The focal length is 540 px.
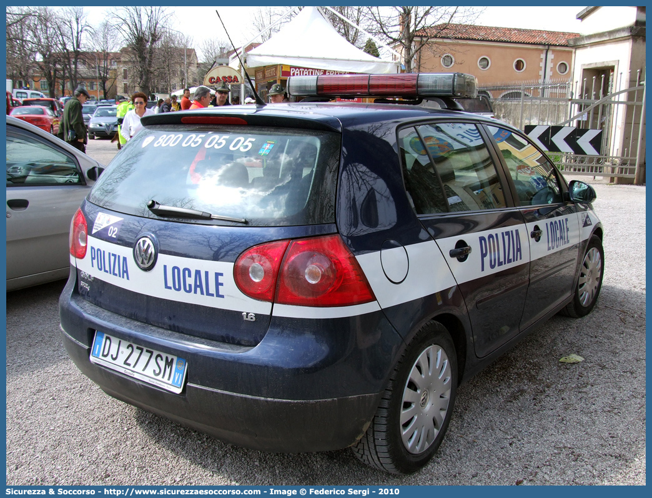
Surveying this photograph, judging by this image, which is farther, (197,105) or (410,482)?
(197,105)

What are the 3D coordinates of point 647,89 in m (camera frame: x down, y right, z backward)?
(-3.21, 6.46, -10.91)

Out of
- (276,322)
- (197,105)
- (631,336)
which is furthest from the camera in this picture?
(197,105)

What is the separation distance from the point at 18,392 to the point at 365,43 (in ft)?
91.5

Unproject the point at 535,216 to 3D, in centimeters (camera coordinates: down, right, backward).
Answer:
(-20, 128, -333)

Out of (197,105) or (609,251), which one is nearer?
(609,251)

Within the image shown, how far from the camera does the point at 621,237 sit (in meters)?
7.40

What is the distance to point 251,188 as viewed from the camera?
2.19 metres

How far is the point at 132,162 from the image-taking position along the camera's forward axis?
2.62 metres

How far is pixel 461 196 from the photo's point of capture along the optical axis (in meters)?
2.77

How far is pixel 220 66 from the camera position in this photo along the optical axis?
16062 millimetres

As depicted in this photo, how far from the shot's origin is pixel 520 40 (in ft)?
163

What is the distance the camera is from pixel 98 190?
2.69 m

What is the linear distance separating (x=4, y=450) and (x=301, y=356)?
1.71 m

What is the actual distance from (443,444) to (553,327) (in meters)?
2.06

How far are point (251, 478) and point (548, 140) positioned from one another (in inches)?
491

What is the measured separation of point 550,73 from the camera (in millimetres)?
51000

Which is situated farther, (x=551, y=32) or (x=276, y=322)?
(x=551, y=32)

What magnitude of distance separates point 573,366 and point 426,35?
1013 inches

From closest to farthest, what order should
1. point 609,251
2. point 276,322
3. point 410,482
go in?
point 276,322
point 410,482
point 609,251

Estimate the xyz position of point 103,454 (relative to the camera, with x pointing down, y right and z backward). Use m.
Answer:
(0.98, -1.06, -2.58)

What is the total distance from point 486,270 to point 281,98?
6987 mm

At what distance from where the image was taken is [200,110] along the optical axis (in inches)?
102
